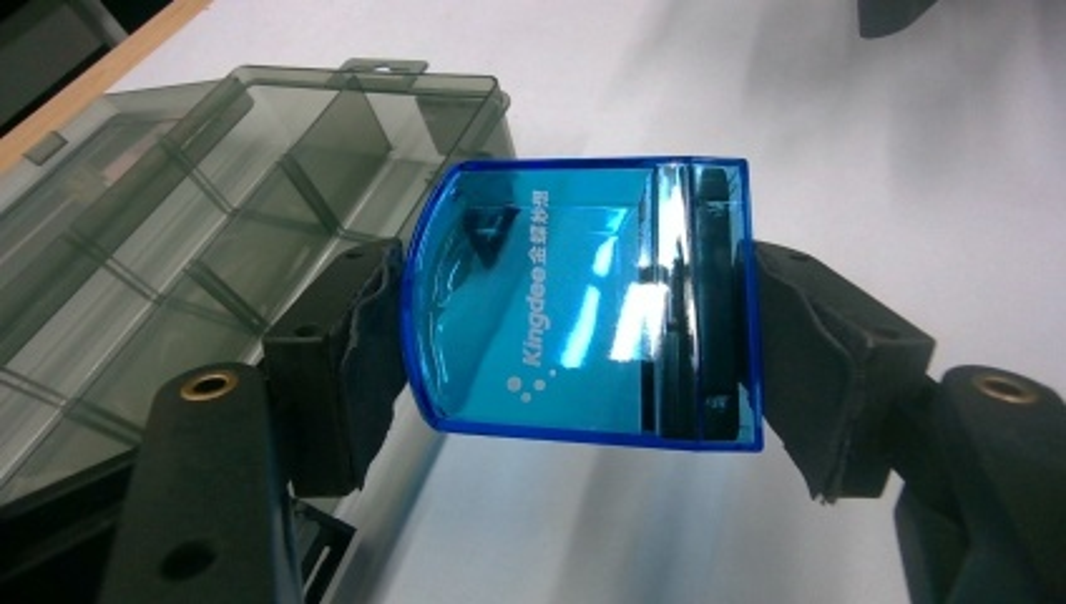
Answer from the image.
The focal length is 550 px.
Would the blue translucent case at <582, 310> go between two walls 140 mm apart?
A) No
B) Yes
B
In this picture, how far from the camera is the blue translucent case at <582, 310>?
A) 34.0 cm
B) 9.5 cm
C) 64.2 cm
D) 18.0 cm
B
